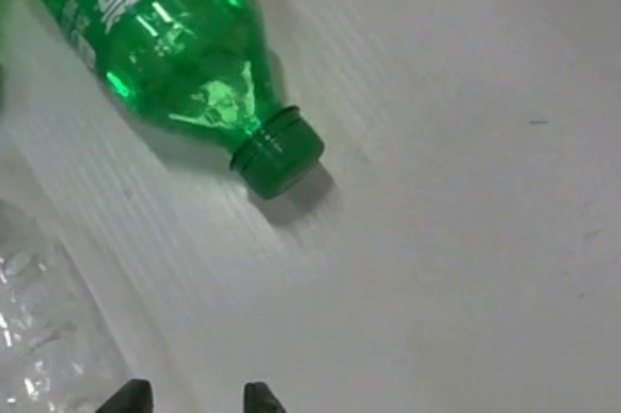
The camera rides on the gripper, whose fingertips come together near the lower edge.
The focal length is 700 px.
Input: Lateral shift needed to align the end effector with the green bottles at (x=162, y=2)?
Output: 0.015 metres left
Input: So how far away from us is the green bottles at (x=162, y=2) in this picture?
Output: 0.227 metres
